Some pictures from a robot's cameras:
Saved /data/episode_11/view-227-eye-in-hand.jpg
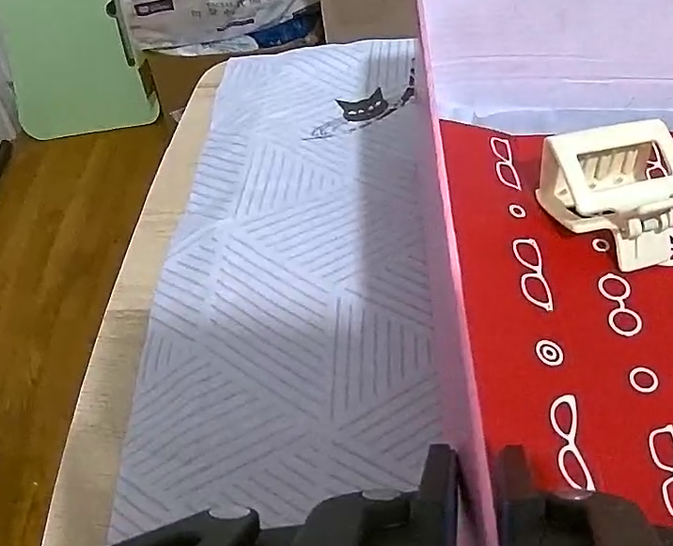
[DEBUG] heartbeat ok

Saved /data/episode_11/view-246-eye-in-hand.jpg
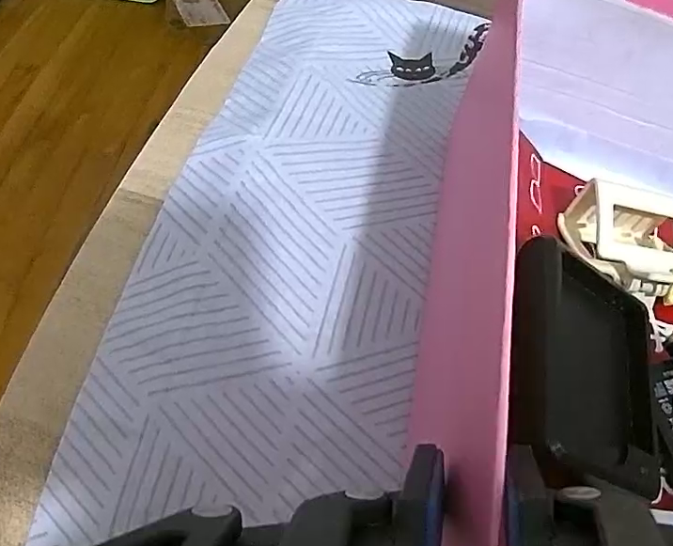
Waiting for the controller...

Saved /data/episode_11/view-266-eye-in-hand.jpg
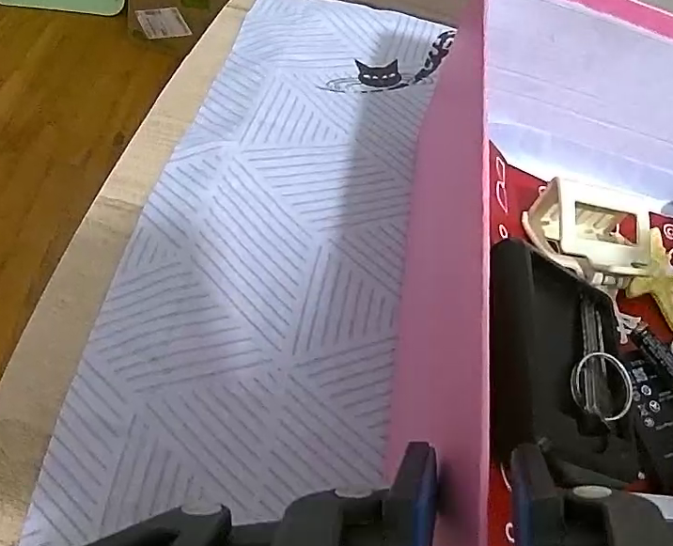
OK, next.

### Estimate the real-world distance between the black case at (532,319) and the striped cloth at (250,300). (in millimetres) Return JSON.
{"value_mm": 116}

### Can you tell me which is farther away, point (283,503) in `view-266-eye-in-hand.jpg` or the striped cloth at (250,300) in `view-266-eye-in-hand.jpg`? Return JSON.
{"value": "striped cloth at (250,300) in `view-266-eye-in-hand.jpg`"}

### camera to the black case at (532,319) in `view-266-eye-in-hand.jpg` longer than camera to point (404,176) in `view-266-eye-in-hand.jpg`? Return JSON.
{"value": false}

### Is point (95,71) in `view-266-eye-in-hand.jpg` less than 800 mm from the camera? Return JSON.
{"value": false}

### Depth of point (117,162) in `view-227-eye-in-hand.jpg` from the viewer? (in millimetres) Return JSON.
{"value_mm": 1526}

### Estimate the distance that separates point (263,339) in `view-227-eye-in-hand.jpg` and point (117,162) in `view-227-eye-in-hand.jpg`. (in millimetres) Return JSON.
{"value_mm": 1355}

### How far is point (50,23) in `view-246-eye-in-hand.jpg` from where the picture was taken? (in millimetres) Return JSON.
{"value_mm": 1444}

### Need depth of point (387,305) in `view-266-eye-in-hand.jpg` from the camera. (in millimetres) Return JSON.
{"value_mm": 302}

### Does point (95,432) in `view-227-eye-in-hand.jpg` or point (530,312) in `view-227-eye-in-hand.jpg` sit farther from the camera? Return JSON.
{"value": "point (95,432) in `view-227-eye-in-hand.jpg`"}

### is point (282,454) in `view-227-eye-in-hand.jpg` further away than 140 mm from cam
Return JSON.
{"value": true}

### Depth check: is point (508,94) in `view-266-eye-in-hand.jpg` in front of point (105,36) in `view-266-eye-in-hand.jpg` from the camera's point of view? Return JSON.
{"value": true}

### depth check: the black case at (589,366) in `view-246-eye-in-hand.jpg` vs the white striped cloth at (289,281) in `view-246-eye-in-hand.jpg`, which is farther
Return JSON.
{"value": "white striped cloth"}

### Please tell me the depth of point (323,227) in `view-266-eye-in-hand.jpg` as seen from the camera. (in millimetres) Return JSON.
{"value_mm": 321}

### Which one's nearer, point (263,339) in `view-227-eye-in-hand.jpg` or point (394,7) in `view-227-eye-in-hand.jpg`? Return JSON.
{"value": "point (263,339) in `view-227-eye-in-hand.jpg`"}

